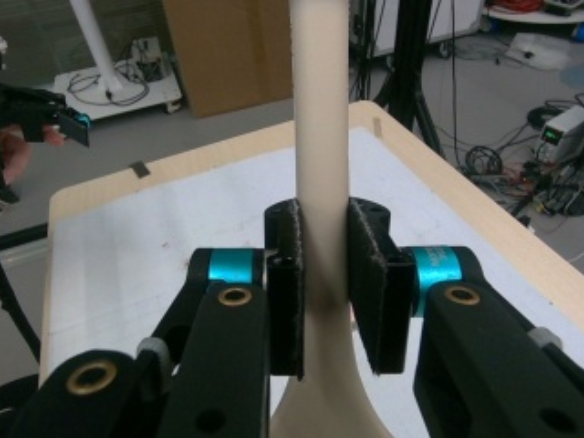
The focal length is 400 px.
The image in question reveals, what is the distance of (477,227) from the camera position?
1.635 ft

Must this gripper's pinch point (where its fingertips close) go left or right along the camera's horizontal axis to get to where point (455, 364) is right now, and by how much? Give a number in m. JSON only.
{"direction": "right", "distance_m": 0.017}

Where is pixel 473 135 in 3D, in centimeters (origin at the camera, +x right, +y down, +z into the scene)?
(79.4, -36.4, 174.8)

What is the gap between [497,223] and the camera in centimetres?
50.3

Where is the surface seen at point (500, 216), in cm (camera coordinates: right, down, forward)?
(26.8, -0.4, 51.3)

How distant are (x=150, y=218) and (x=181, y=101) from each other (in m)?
1.753

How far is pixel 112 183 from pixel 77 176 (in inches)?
50.56

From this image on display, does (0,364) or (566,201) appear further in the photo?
(566,201)

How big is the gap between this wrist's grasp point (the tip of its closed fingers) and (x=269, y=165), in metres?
0.517

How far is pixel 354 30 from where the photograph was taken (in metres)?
2.182

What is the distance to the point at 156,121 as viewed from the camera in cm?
201.9

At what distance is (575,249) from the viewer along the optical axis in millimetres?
1266

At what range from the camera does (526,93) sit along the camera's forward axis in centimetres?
195.8

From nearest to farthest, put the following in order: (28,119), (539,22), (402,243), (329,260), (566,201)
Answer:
(329,260), (28,119), (402,243), (566,201), (539,22)

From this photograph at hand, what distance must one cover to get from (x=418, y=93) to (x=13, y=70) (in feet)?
7.554

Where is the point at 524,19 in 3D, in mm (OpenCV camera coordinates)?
(1324, -1138, 2270)

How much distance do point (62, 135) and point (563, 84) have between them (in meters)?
2.308

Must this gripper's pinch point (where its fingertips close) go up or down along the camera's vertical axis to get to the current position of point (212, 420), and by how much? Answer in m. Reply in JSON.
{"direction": "down", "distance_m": 0.016}

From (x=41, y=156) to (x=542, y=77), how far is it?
8.367 feet

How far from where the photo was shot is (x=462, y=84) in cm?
206.9

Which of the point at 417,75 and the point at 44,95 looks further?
the point at 417,75

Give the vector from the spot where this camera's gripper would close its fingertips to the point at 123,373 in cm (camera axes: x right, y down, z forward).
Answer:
(-2.9, 1.5, -6.0)

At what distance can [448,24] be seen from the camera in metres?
2.184

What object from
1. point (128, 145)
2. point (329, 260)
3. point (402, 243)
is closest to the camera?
point (329, 260)

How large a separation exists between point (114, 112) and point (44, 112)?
174.0 cm

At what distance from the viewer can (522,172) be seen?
1.511 meters

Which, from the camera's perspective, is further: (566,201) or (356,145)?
(566,201)
